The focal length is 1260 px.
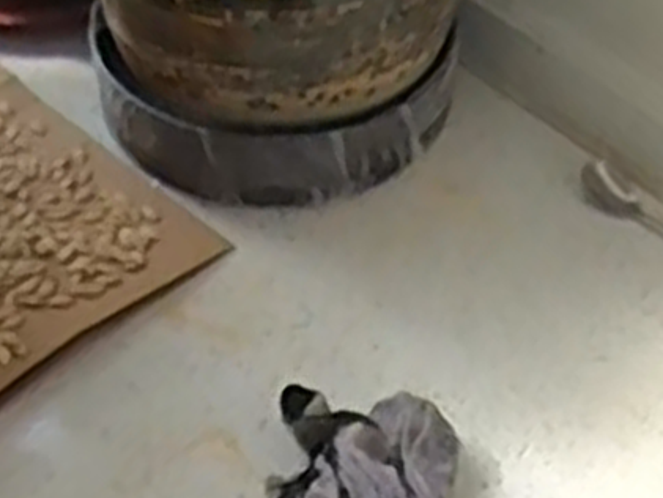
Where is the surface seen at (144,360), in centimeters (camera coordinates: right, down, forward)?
(-9.3, 5.5, 62.6)

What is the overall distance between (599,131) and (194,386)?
10.88 inches

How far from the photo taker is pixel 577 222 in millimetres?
704

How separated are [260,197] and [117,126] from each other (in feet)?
0.32

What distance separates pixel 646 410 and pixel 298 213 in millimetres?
214

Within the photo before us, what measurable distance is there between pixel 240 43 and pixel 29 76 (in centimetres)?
21.6

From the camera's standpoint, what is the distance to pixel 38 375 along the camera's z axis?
61.1cm

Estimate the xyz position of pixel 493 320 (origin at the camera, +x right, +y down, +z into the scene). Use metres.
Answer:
(0.084, 0.037, 0.651)

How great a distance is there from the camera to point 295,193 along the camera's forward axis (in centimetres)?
69.8

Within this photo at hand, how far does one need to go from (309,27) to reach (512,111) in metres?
0.18

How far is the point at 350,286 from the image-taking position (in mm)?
658

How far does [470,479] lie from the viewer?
583 mm

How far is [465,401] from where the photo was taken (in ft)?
2.02

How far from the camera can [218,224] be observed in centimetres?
68.8

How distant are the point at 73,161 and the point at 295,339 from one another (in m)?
0.18

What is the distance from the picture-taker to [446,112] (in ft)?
2.44

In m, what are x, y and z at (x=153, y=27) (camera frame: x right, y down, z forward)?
(-0.092, -0.114, 0.642)

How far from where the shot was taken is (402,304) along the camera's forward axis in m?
0.65
